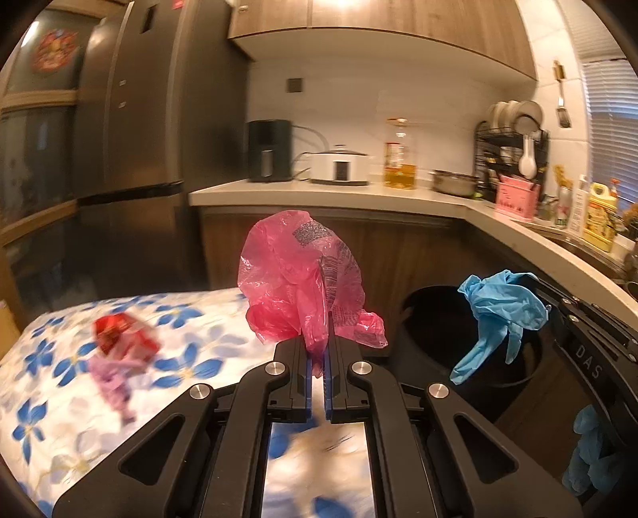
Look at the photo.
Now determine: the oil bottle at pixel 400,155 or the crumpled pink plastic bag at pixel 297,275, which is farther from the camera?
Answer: the oil bottle
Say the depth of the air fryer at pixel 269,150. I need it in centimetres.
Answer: ~102 cm
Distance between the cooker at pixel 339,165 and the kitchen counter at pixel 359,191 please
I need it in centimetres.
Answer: ~22 cm
